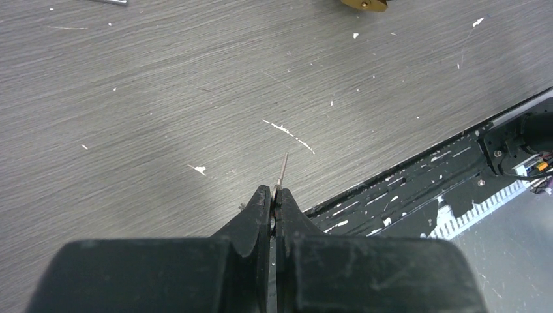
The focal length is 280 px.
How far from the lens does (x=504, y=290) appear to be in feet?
1.431

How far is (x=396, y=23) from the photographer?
0.410 meters

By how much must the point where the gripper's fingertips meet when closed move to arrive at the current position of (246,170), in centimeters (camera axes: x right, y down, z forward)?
(-3.3, -0.3, 19.2)

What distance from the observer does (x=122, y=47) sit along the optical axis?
1.018 feet

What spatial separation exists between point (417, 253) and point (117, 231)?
0.334 metres

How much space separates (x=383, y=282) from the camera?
0.031 m

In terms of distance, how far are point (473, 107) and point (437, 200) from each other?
164mm

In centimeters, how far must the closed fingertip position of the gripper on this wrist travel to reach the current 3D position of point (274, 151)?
20.4

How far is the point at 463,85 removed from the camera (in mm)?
439

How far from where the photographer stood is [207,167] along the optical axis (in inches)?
12.95

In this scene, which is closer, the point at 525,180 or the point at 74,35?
the point at 74,35

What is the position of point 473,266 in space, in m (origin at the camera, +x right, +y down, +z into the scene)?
(0.300, 0.164, 0.423)

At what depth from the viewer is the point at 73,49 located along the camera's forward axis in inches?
11.71

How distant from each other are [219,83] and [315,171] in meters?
0.162

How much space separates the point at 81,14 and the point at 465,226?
57.6 centimetres

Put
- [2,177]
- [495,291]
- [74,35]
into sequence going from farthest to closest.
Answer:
[495,291]
[74,35]
[2,177]

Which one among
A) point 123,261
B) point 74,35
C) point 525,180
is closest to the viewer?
point 123,261

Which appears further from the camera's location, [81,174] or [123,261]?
[81,174]

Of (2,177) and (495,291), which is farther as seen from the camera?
(495,291)

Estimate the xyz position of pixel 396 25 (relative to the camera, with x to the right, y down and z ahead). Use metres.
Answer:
(0.176, -0.195, 0.410)

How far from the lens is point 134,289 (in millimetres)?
31

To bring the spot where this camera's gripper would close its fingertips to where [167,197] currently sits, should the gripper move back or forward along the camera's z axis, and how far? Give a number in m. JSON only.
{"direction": "forward", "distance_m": 0.167}

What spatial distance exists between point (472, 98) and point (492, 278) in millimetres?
283

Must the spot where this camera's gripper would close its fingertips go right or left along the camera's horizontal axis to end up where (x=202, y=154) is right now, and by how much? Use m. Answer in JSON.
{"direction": "left", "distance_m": 0.084}

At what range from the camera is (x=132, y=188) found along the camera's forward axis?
30.7 centimetres

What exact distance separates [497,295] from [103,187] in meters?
0.575

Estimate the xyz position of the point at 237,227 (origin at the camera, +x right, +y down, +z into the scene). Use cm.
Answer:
(-1.2, 2.2, 9.0)
